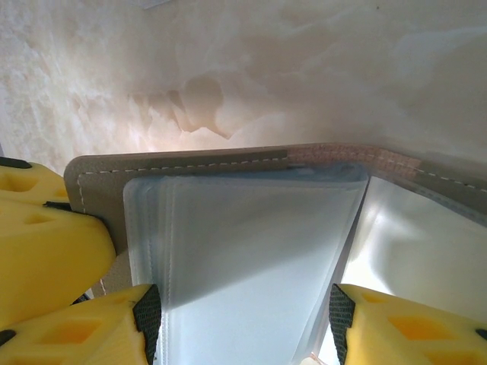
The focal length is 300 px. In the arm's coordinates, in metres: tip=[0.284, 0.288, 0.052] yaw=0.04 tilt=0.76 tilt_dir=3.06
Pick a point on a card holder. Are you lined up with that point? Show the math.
Card holder: at (243, 228)
Spot straight below the gripper: (257, 289)
Gap right in the image ≈ -0.002 m
Gap up in the image ≈ 0.024 m
Image right, in the arm's axes = (cos(yaw), sin(yaw)) = (cos(0.04), sin(0.04)) = (0.999, 0.040)
Image up, in the arm's axes = (-sin(yaw), cos(yaw)) = (-0.040, 0.999)
Move = gap right * image right + gap up * image up = -0.002 * (0.999, 0.040) + 0.024 * (-0.040, 0.999) = (-0.003, 0.024) m
Goal = tip + move = (0.284, 0.288) + (-0.003, 0.024) = (0.281, 0.312) m
Distance to move = sqrt((-0.003)^2 + 0.024^2) = 0.024 m
Lined up (within 0.02 m)? 0.024 >= 0.02, so no
